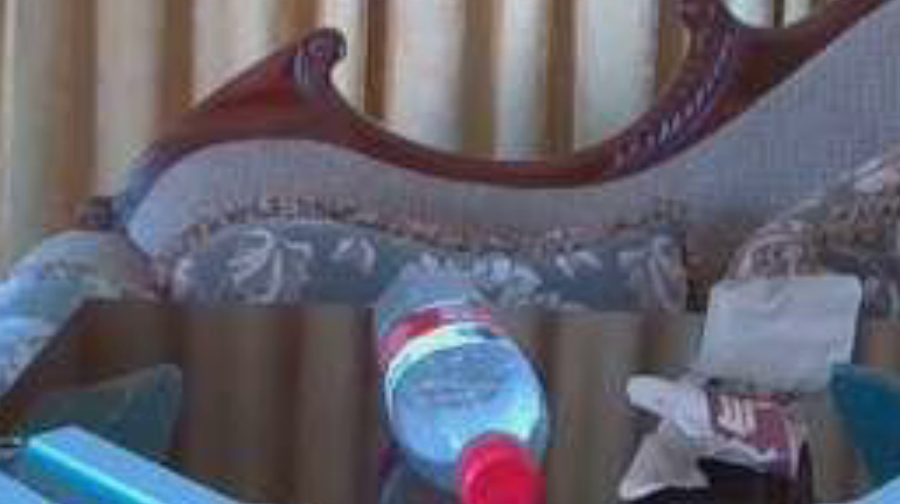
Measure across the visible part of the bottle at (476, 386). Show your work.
Physical size ≈ 6.6 cm
Edges: (387, 402), (532, 377)
Size in the image = √((532 − 387)² + (402 − 377)²) = 147 px
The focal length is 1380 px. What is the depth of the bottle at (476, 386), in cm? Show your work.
Distance = focal length × physical size ÷ size in the image = 1380 × 6.6 ÷ 147 = 62.0 cm
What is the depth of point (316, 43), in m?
1.991
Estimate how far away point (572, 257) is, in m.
1.830
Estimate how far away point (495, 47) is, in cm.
257.9
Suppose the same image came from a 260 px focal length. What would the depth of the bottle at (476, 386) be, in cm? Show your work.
Distance = focal length × physical size ÷ size in the image = 260 × 6.6 ÷ 147 = 11.7 cm
